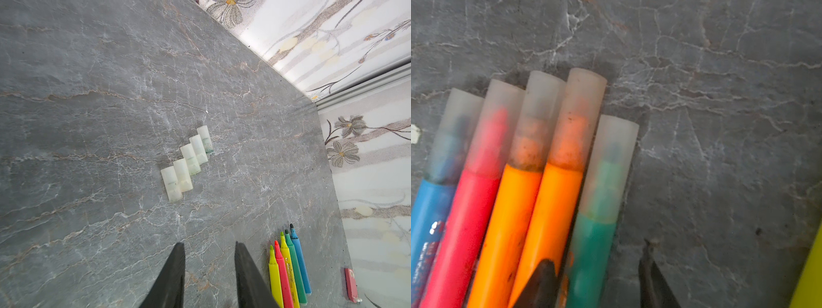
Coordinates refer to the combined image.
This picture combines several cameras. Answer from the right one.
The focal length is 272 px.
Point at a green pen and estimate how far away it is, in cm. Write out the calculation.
Location: (590, 264)
Endpoints: (570, 240), (611, 249)
Apparent size = √((611 − 570)² + (249 − 240)²) = 42 px
Physical size ≈ 1.5 cm
Distance from the camera = focal length × physical size ÷ apparent size = 272 × 1.5 ÷ 42 = 9.7 cm
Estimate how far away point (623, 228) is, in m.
0.108
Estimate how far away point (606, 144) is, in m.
0.104
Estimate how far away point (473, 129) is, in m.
0.109
